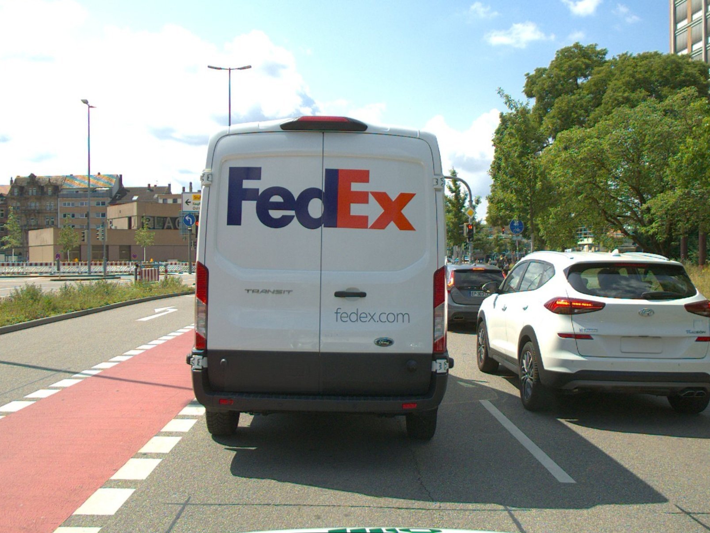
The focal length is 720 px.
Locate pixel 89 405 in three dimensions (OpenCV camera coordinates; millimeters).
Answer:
(-2780, 1382, 7471)

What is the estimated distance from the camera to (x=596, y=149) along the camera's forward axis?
34.5 m

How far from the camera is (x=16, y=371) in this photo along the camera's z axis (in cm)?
956

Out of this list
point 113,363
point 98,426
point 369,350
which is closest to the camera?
point 369,350

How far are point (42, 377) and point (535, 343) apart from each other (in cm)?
614

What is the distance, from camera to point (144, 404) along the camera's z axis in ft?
24.4

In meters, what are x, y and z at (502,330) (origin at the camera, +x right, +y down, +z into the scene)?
(1.90, 0.78, 9.28)

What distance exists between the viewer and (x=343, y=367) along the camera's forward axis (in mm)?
5217

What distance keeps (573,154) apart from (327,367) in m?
28.7

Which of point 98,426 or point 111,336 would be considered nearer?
point 98,426

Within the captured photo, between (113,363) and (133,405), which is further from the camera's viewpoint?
(113,363)

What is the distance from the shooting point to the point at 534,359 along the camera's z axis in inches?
289

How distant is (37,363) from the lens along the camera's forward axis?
10383mm

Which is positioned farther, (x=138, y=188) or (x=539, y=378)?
(x=138, y=188)

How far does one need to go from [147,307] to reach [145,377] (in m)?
12.4

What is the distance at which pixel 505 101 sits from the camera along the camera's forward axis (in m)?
21.9

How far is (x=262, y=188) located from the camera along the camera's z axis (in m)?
5.36

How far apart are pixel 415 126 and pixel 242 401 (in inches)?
92.5

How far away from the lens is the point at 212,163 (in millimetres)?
5359

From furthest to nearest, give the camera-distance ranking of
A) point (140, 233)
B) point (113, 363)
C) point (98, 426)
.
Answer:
point (140, 233) > point (113, 363) > point (98, 426)

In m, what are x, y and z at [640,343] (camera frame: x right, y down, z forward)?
(2.73, 0.70, 6.90)

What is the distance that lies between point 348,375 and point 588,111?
61.4m

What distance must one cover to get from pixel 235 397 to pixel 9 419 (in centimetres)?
286
